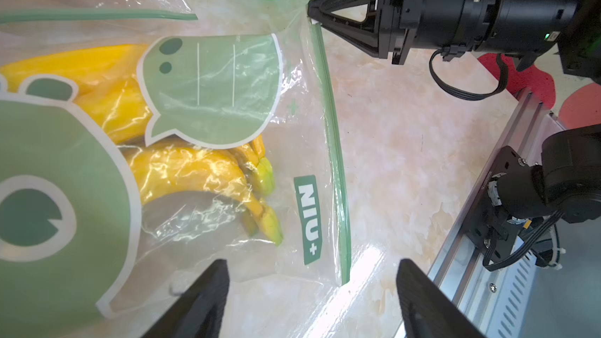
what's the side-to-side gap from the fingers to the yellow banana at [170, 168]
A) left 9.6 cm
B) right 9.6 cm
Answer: A
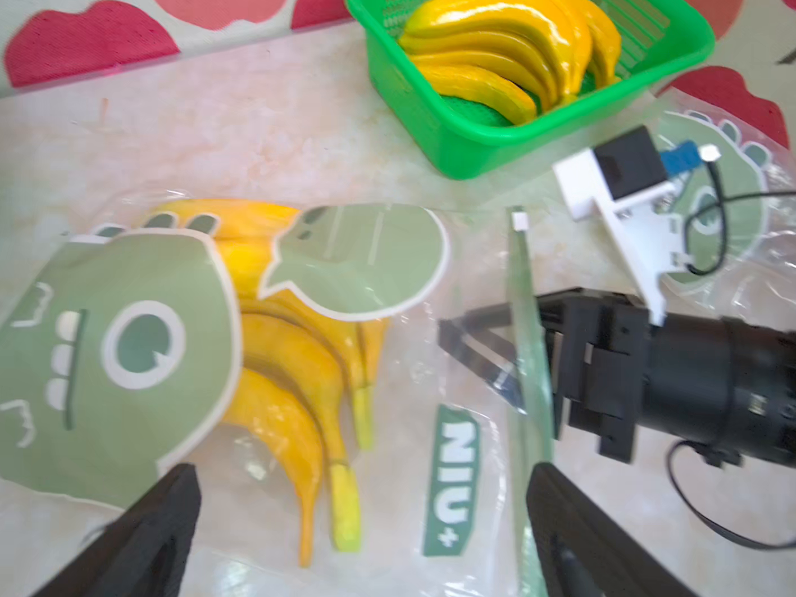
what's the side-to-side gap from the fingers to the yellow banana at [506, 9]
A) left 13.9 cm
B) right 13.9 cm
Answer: B
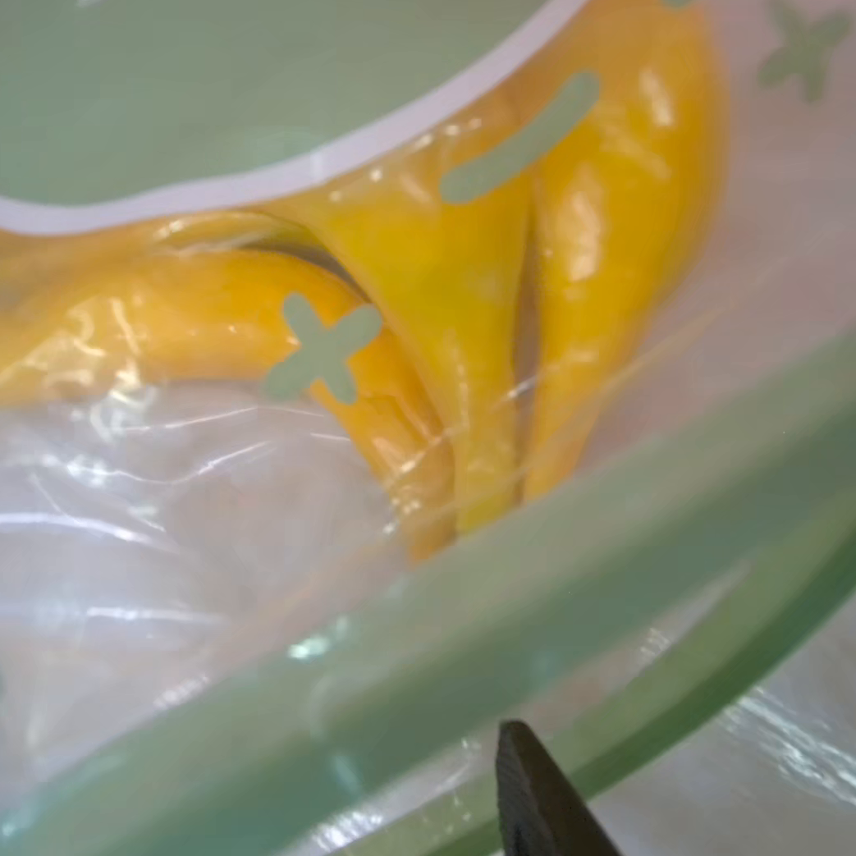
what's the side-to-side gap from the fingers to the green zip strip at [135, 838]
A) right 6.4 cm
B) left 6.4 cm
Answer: B
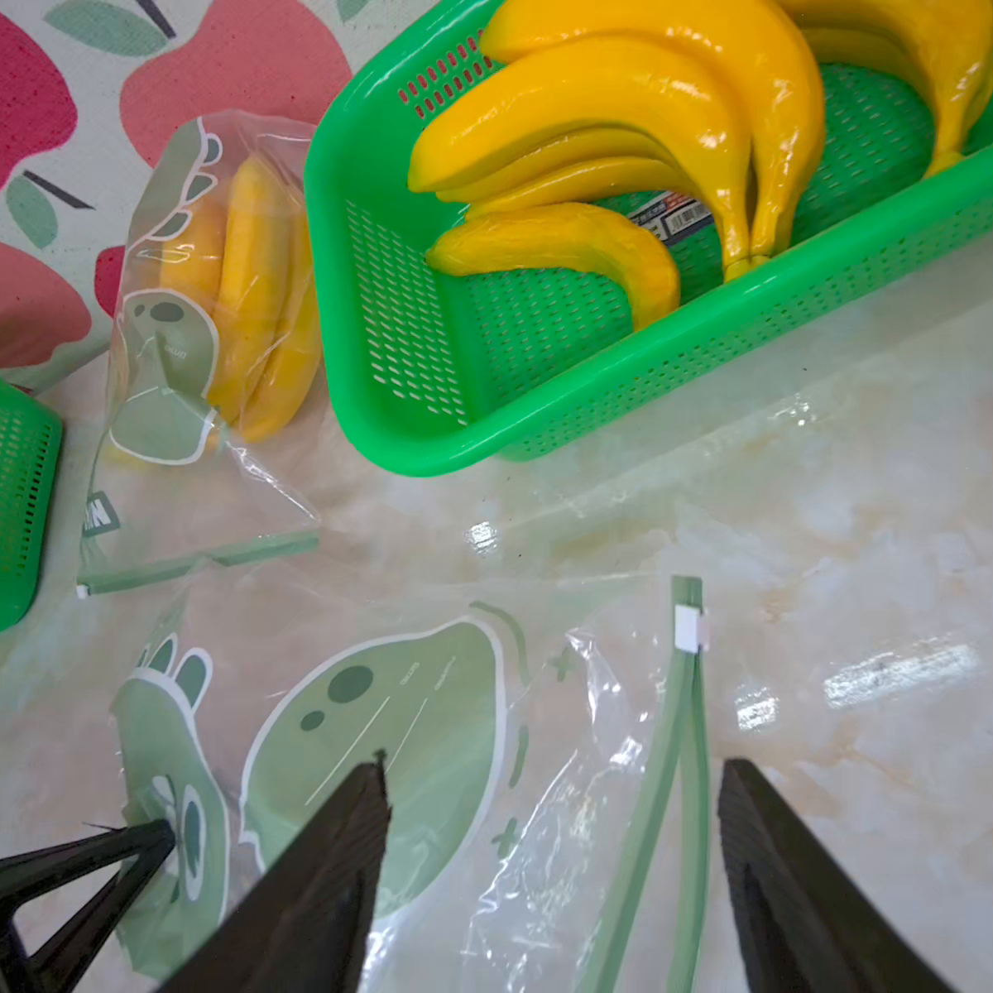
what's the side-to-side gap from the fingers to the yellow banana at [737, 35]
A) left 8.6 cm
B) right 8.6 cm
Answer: B
